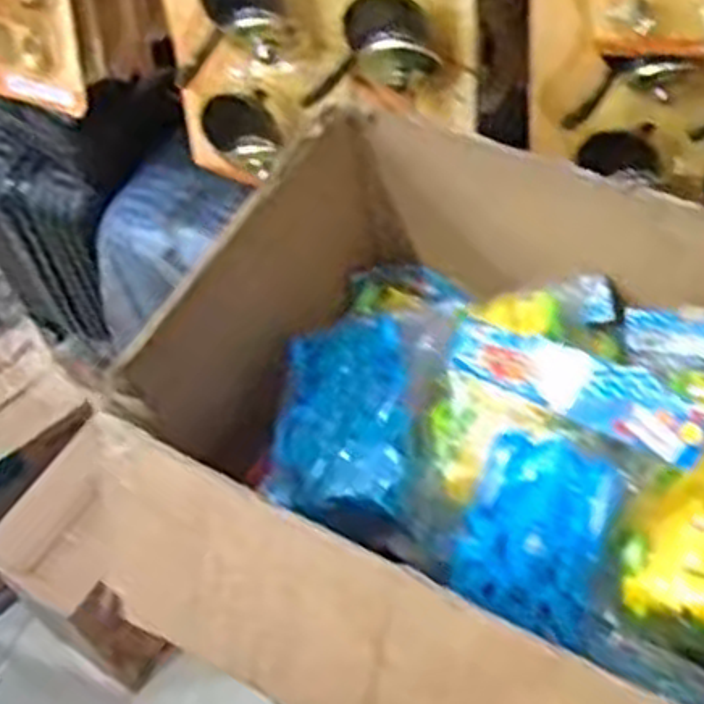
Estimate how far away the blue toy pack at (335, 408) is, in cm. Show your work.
Edges: (361, 316), (330, 528)
Actual span ≈ 15.3 cm
Span in the image = √((361 - 330)² + (528 - 316)²) = 214 px
Focal length ≈ 1070 px
Distance from the camera = focal length × actual span / span in the image = 1070 × 15.3 / 214 = 76.5 cm
